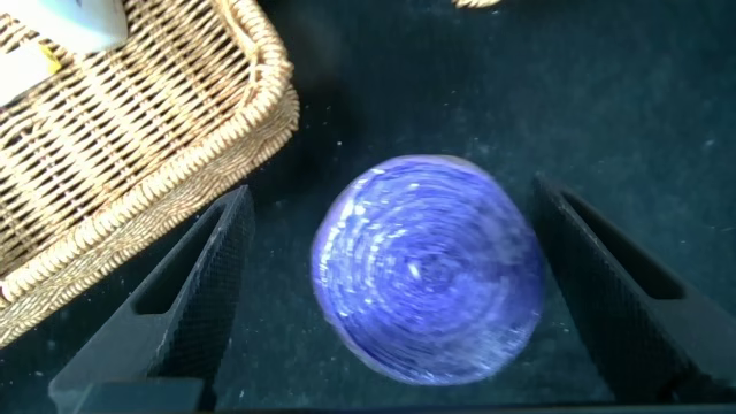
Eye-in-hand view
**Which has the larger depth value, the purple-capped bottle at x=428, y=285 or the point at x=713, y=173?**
the point at x=713, y=173

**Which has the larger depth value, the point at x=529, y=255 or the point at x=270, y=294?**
the point at x=270, y=294

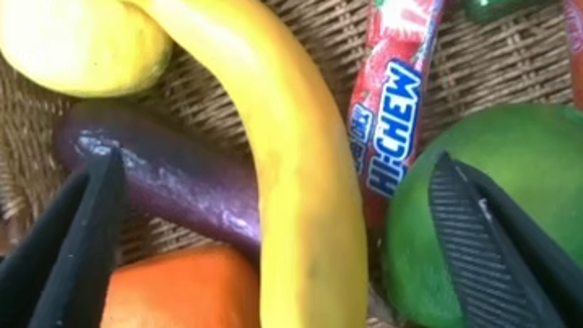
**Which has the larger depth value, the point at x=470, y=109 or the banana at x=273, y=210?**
the point at x=470, y=109

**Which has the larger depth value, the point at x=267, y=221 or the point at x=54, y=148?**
the point at x=54, y=148

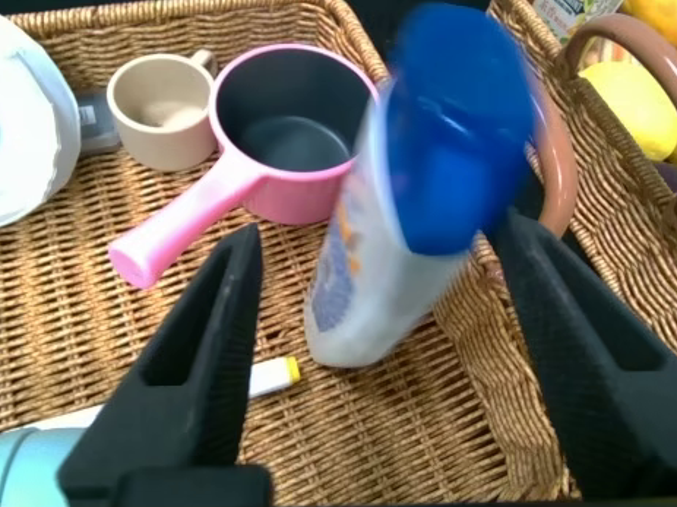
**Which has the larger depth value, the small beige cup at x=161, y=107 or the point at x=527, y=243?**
the small beige cup at x=161, y=107

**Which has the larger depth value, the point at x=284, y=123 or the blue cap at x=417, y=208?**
the point at x=284, y=123

